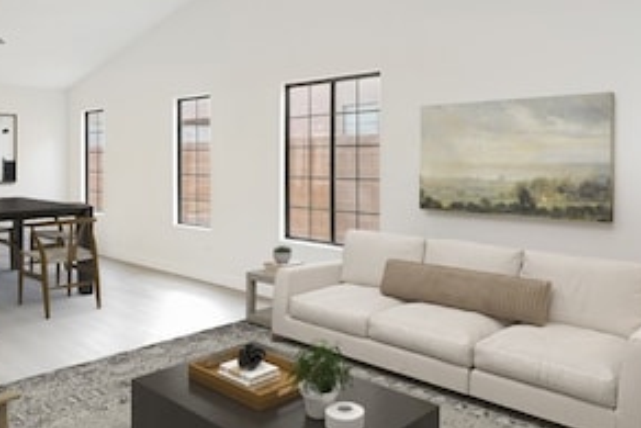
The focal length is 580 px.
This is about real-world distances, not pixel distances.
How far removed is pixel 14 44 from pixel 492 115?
556 centimetres

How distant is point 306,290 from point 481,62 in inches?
84.4

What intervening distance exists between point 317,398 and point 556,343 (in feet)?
4.88

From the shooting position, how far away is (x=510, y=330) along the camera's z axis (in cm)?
347

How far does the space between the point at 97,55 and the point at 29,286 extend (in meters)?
3.10

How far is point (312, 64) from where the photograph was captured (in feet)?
17.1

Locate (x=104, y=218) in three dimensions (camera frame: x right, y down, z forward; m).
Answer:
(-3.02, 0.02, 8.11)

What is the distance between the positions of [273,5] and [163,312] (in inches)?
120

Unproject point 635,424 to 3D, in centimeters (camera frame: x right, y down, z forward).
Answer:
(147, 97, 281)

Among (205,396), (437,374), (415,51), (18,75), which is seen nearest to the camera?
(205,396)

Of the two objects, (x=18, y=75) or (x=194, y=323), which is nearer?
(x=194, y=323)

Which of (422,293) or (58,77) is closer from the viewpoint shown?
(422,293)

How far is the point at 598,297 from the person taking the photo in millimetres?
3445

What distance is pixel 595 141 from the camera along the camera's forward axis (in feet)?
12.1

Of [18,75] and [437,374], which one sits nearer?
[437,374]

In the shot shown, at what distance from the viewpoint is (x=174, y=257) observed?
6.92 m

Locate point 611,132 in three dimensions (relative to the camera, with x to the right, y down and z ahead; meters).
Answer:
(1.83, -0.53, 3.61)

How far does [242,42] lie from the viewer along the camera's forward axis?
19.0ft

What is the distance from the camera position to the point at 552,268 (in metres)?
3.69

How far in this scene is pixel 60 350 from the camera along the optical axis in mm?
4267

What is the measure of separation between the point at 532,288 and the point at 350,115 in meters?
2.32

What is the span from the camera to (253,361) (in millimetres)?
2801

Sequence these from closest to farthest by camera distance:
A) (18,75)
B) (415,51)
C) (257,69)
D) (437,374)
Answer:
(437,374)
(415,51)
(257,69)
(18,75)
